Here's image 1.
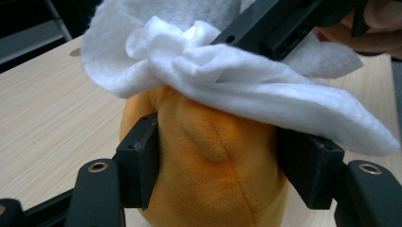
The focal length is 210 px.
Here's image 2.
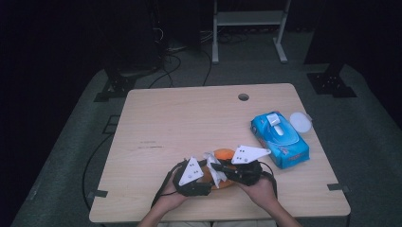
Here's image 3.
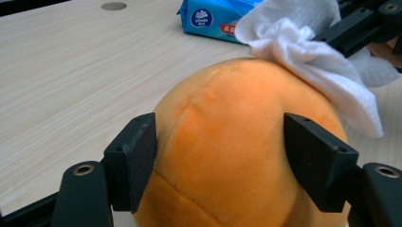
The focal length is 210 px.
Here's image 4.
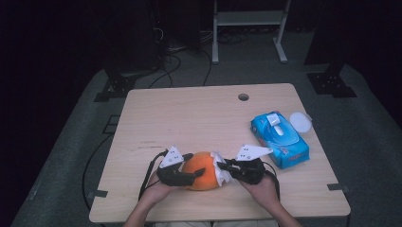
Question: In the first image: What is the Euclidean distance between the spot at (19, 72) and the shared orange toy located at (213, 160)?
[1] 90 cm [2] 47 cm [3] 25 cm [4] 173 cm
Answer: 2

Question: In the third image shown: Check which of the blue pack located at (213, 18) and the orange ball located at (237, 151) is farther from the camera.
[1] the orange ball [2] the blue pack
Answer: 2

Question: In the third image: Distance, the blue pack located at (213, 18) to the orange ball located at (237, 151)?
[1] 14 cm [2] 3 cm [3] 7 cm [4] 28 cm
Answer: 4

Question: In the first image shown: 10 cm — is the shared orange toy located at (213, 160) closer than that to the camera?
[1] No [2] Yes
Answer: 2

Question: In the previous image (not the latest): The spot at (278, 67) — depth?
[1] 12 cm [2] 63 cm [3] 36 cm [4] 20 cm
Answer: 1

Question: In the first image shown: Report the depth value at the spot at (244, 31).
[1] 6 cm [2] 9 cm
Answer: 1

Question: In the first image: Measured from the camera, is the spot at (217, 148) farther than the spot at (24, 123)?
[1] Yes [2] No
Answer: 2

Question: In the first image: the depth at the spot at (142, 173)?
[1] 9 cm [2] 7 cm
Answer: 2

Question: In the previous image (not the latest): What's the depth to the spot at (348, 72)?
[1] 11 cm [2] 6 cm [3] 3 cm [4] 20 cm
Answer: 1

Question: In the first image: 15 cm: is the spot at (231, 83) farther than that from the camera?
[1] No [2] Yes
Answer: 1

